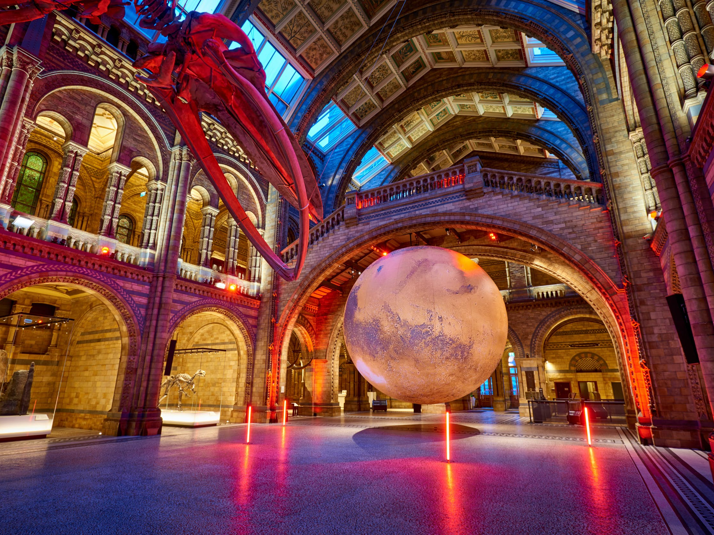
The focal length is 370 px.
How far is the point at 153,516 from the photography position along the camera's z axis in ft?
10.7

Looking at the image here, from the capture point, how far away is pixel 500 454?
6.51 m

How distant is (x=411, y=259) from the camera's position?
6.30 metres

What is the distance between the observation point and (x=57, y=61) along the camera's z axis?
35.4ft

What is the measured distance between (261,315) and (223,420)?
4.28 meters

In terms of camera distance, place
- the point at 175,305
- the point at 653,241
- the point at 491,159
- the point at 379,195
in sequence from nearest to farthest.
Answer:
the point at 653,241 < the point at 175,305 < the point at 379,195 < the point at 491,159

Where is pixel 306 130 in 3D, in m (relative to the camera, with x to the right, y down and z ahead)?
(-2.44, -6.70, 18.11)

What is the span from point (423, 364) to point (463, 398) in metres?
17.2

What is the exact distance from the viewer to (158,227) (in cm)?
1255

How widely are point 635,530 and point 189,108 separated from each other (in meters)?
9.37

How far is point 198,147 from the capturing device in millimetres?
8030

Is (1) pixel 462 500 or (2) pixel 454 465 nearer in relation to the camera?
(1) pixel 462 500

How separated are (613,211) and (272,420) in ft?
43.1

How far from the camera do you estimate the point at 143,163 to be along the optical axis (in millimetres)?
12948

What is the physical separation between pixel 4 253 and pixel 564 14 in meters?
18.5

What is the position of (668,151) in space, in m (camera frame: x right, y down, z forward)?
(4.68, -1.74, 5.53)

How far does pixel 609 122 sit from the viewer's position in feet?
36.4

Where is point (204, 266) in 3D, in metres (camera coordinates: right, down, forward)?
(-5.76, -0.05, 14.02)

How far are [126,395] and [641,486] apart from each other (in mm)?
11898

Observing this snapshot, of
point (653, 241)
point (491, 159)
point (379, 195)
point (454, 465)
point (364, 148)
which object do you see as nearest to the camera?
point (454, 465)

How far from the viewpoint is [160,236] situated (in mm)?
12435

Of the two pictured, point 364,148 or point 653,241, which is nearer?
point 653,241

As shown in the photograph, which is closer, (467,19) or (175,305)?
(175,305)
